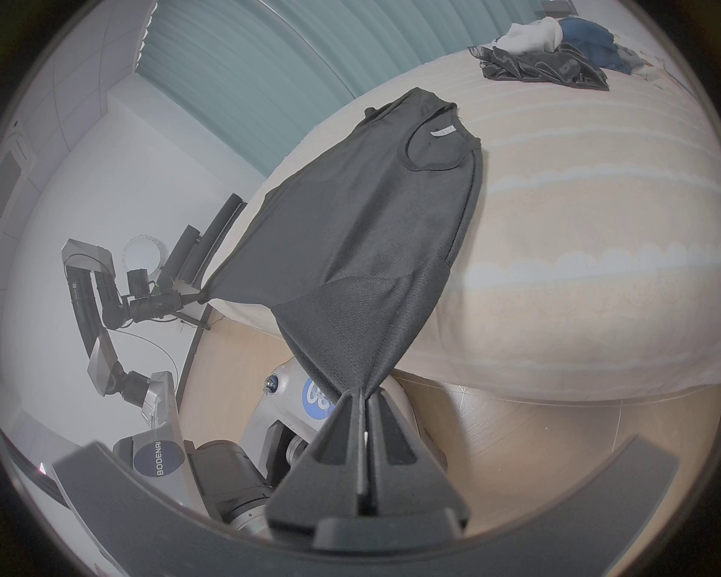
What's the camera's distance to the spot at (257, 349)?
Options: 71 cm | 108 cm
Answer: 108 cm
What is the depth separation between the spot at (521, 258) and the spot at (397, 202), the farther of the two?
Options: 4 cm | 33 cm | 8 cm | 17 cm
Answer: 8 cm
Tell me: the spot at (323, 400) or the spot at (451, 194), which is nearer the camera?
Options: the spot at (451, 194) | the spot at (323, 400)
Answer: the spot at (451, 194)
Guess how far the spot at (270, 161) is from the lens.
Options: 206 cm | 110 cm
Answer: 206 cm
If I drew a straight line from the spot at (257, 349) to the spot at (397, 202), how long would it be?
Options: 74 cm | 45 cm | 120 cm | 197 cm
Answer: 120 cm
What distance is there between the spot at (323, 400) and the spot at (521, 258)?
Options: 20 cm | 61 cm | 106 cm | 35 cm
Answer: 35 cm
